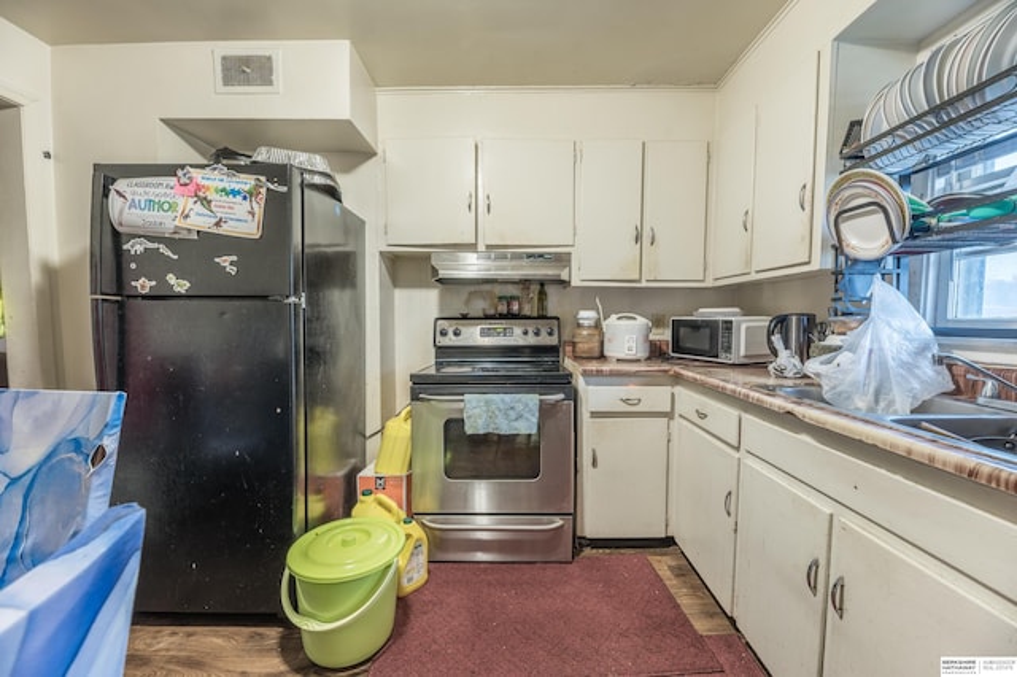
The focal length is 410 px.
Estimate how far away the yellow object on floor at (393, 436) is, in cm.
192.3
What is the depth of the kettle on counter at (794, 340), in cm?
165.3
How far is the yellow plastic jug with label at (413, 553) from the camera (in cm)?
167.2
